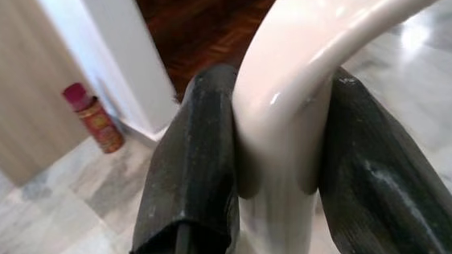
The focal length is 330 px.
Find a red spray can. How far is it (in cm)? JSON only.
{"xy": [95, 116], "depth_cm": 122.0}
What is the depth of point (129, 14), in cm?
98.4
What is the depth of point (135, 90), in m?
1.067
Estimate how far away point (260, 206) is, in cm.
7.8
